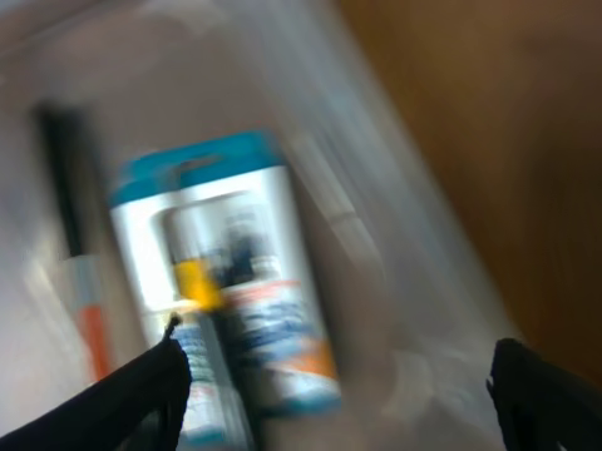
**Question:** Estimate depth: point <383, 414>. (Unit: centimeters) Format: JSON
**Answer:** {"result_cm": 22.5}

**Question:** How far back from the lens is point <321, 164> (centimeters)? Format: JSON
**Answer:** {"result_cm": 22.9}

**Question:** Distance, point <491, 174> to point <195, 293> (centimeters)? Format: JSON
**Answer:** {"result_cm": 17.6}

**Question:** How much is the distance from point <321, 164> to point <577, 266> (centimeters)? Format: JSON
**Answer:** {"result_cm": 16.4}

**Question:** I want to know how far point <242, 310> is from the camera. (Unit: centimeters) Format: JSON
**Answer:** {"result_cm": 19.9}

